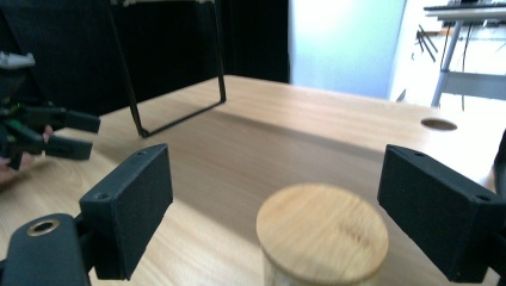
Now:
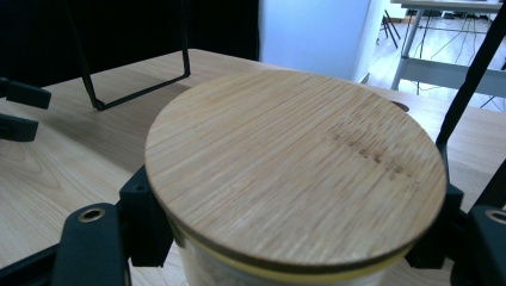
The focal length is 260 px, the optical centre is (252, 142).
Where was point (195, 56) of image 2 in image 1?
[230, 83]
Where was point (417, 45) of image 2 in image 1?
[458, 57]
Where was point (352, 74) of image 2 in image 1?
[387, 92]
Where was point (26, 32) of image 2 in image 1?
[83, 70]
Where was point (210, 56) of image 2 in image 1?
[244, 82]
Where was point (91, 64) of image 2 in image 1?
[134, 94]
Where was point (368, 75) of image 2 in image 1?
[404, 91]
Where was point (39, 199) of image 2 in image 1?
hidden
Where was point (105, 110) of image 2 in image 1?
[149, 137]
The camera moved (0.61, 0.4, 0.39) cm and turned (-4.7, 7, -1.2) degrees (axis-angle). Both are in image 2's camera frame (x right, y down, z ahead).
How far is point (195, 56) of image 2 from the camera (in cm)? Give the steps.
Same point in image 1: (230, 83)
Lens distortion: small
Corrected for the turn = (230, 83) rotated by (4.7, -7, 1.2) degrees = (198, 58)
Disparity in x = 198 - 195 = 3 px, too small to triangulate
Depth by eye ≈ 66.5 cm
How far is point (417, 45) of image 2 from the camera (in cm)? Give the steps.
Same point in image 1: (458, 57)
Lens distortion: small
Corrected for the turn = (458, 57) rotated by (4.7, -7, 1.2) degrees = (417, 45)
Disparity in x = 417 - 417 = 0 px, too small to triangulate
Depth by eye ≈ 203.0 cm
